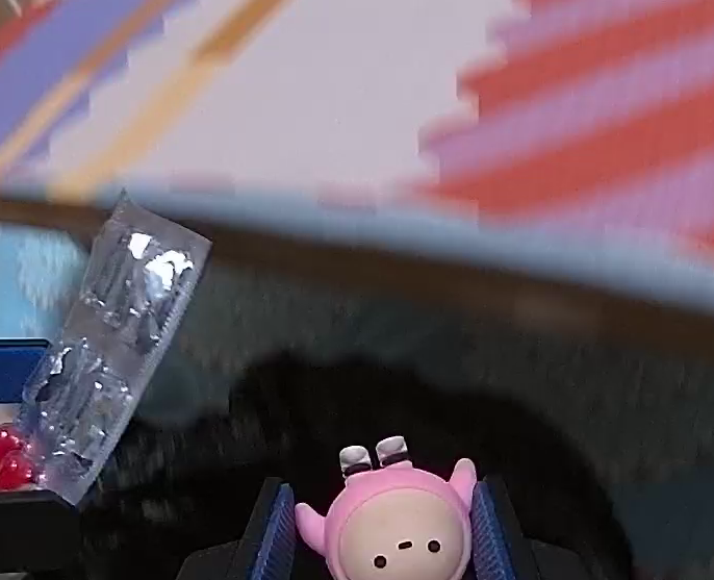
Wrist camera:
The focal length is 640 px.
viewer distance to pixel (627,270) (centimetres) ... 10.0
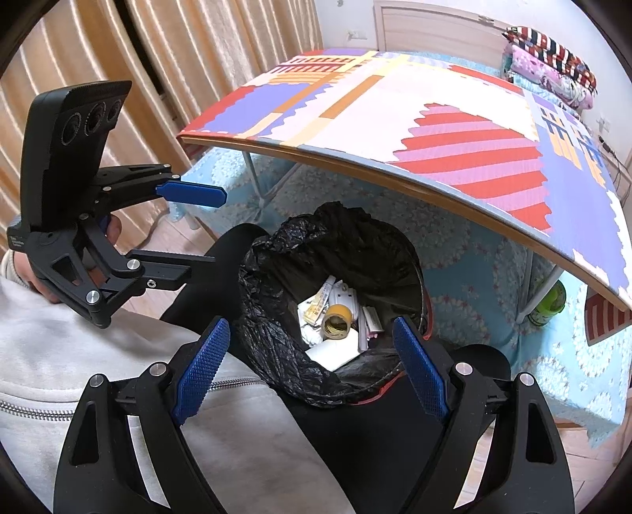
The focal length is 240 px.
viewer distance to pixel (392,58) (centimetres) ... 33.1
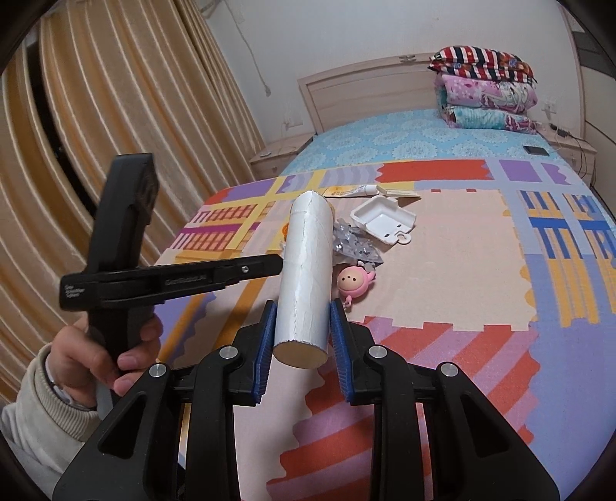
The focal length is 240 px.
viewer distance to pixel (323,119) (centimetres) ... 141.2
